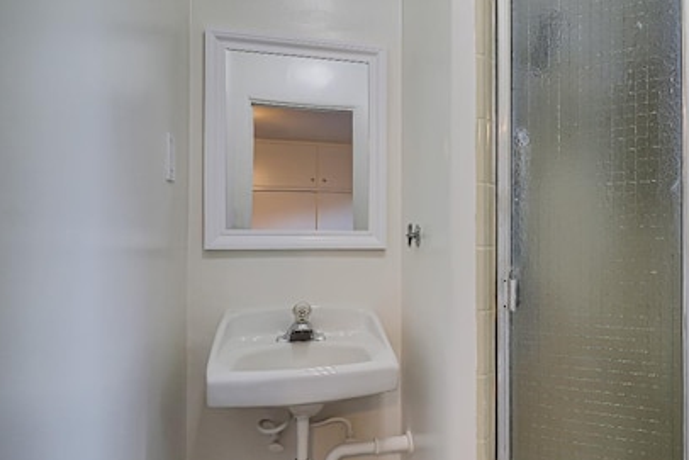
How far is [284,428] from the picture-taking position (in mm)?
1443

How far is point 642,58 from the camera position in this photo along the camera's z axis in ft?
2.93

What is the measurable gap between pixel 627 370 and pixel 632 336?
9cm

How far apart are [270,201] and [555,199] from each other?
94 centimetres

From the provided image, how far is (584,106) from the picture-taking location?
98 centimetres

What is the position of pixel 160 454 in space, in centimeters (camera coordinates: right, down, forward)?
(-46, 57, 112)

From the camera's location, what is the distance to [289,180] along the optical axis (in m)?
1.49

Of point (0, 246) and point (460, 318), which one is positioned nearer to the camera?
point (0, 246)

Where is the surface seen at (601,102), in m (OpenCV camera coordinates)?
(0.66, -0.33, 0.96)

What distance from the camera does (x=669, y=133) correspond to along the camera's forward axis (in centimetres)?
85

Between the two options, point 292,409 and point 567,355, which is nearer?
point 567,355

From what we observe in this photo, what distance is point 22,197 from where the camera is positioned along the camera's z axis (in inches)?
20.9

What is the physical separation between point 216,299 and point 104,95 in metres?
0.85

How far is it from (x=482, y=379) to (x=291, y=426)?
0.75 m

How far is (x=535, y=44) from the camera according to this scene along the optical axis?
1041 mm

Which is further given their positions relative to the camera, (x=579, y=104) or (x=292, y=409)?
(x=292, y=409)

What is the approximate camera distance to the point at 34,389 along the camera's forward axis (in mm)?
550

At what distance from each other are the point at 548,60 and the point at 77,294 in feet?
3.79

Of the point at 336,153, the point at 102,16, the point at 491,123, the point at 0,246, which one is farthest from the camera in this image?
the point at 336,153

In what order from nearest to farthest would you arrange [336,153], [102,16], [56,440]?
[56,440] → [102,16] → [336,153]

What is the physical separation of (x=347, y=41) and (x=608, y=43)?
879 millimetres

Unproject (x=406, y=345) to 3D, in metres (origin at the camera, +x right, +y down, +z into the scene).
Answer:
(0.24, 0.42, 1.47)

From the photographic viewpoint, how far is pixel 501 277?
1072 mm
